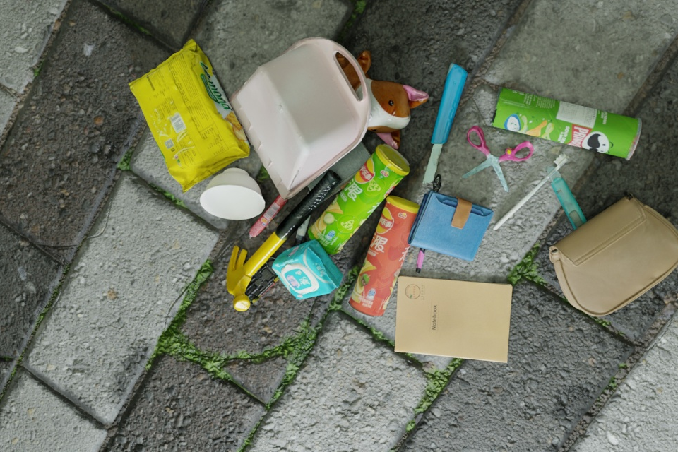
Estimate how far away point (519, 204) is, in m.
1.125
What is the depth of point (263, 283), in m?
1.224
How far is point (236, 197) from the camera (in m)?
1.173
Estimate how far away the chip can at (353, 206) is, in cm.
115.3
